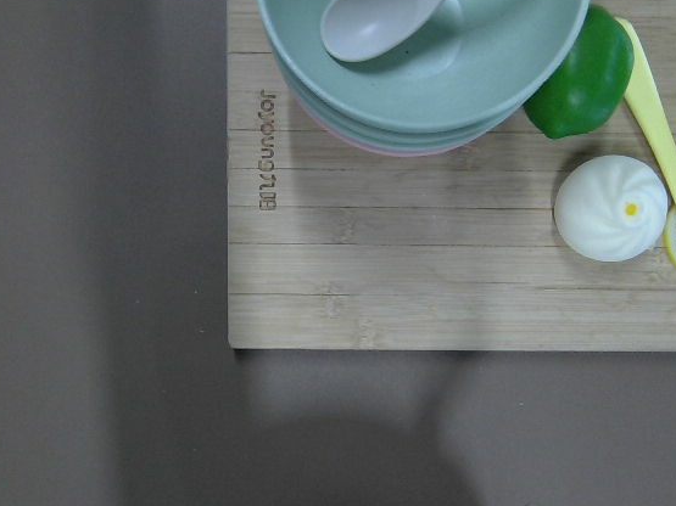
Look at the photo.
Locate the wooden board and estimate the distance from the camera (cm). Don't guess: give 'None' if it isn't shown.
x=437, y=268, 33.6 cm

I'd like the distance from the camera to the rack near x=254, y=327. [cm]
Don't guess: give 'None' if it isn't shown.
None

How far is the point at x=435, y=33 located from the point at x=294, y=504 in cm?
29.2

